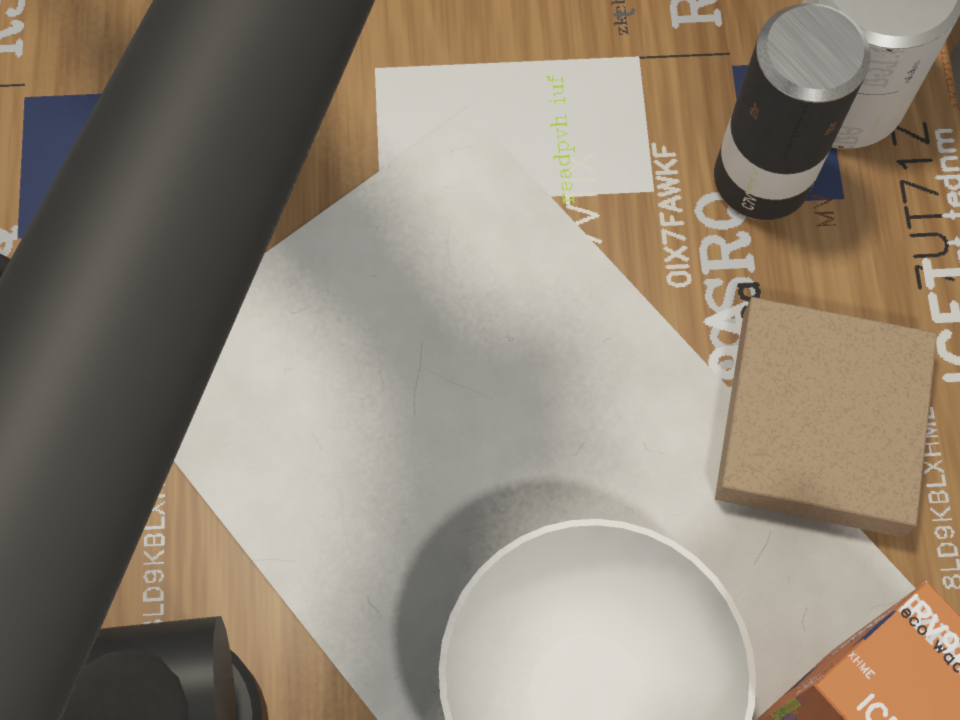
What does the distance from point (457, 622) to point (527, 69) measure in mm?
328

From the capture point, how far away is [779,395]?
758 mm

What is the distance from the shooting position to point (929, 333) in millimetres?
771

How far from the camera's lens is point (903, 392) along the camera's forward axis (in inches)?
29.92

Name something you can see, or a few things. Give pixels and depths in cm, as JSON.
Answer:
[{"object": "box", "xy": [828, 417], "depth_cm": 75.5}]

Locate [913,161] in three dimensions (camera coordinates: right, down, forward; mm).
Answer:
(238, -109, 836)

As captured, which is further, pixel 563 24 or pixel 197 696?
pixel 563 24

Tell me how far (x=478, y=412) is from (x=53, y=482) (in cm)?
48.9

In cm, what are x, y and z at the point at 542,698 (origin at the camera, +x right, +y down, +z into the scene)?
(3.0, 16.1, 72.5)

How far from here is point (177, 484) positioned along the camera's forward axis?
76.5 centimetres

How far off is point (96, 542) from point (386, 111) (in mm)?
568

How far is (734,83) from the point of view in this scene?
33.51 inches

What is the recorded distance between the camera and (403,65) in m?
0.85

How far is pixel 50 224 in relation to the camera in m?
0.33

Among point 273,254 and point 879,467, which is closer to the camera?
point 879,467

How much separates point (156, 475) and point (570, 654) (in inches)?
17.45

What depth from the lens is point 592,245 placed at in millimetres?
813

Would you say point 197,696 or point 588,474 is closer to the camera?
point 197,696
